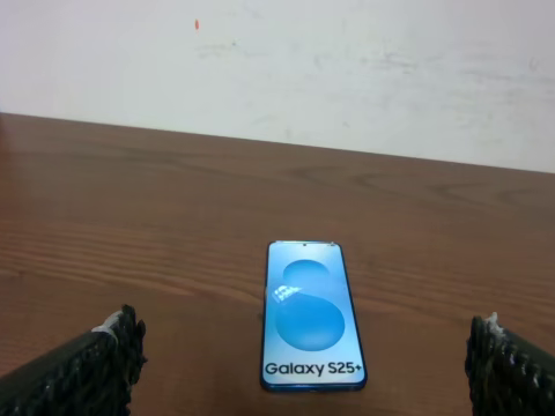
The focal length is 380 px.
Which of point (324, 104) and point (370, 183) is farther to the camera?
point (324, 104)

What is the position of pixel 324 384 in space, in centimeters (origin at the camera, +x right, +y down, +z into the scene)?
(3.2, 12.0, 25.2)

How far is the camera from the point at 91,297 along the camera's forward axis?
12.77 inches

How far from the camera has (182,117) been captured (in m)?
0.624

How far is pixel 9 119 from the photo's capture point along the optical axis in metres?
0.650

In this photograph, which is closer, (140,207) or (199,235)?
(199,235)

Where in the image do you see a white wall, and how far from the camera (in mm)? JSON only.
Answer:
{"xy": [328, 69], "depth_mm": 552}

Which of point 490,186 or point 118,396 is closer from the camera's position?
point 118,396

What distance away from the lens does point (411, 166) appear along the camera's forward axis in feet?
1.883

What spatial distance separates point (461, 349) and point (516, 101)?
0.425 meters

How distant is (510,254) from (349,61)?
0.340 metres

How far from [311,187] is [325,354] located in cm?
26.5

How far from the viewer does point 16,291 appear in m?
0.327

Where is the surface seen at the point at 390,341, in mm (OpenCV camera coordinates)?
(90, 107, 292)

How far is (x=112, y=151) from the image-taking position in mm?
564

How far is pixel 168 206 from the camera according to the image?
0.447 m

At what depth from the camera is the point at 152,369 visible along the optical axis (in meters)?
0.269

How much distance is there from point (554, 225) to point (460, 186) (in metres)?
0.128
